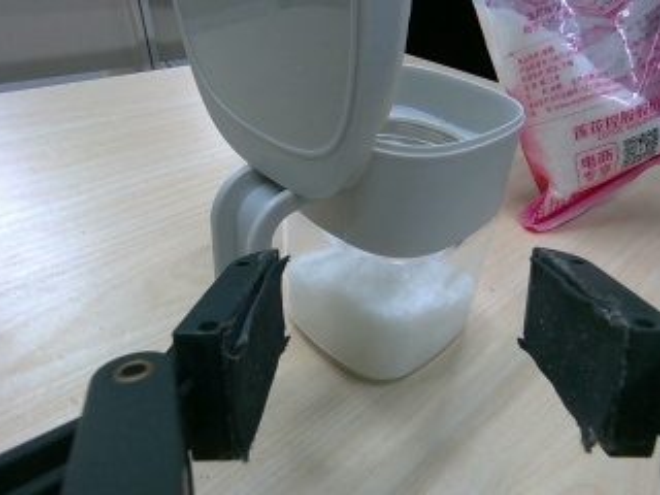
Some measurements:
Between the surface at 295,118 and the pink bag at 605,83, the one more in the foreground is the surface at 295,118.
